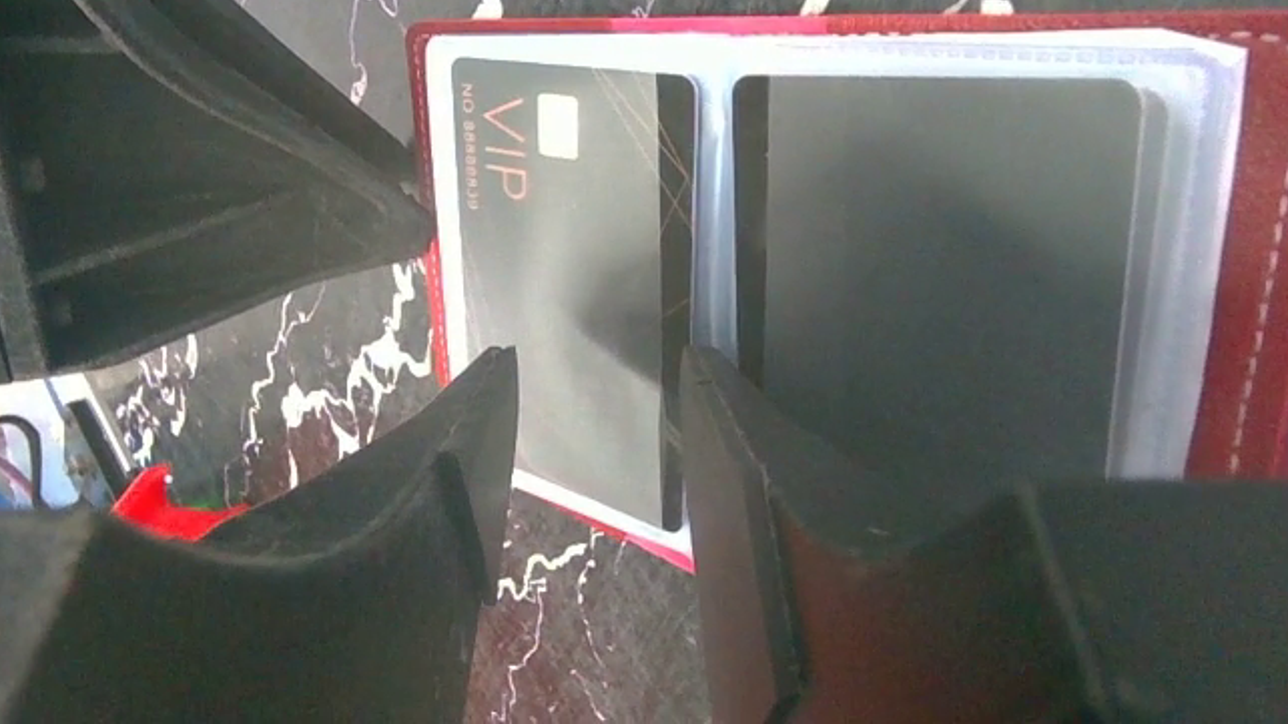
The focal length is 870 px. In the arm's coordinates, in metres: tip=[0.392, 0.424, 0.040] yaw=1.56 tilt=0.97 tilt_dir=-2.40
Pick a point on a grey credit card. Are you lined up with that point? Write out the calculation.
Grey credit card: at (574, 137)
Spot straight below the gripper: (637, 349)
Gap right in the image ≈ -0.011 m
Gap up in the image ≈ 0.038 m
Image right, in the arm's axes = (cos(yaw), sin(yaw)) = (cos(1.56), sin(1.56)) = (0.011, 1.000)
Image up, in the arm's axes = (-sin(yaw), cos(yaw)) = (-1.000, 0.011)
Move = gap right · image right + gap up · image up = -0.011 · (0.011, 1.000) + 0.038 · (-1.000, 0.011) = (-0.038, -0.011) m
Goal = tip + move = (0.392, 0.424) + (-0.038, -0.011) = (0.354, 0.413) m
Distance to move = √((-0.038)² + (-0.011)²) = 0.040 m
Lined up (within 0.02 m)? 0.040 ≥ 0.02, so no
